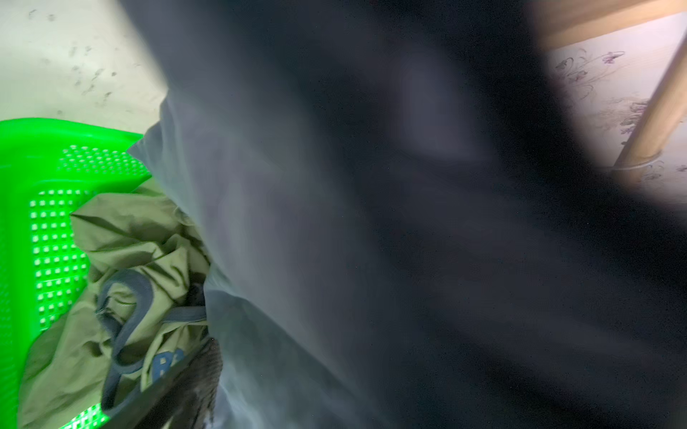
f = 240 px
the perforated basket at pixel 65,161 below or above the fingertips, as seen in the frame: above
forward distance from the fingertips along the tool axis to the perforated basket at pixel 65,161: 0.178m
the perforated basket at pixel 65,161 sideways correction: left by 0.279m
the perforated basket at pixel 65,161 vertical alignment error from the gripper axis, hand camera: up by 0.020m
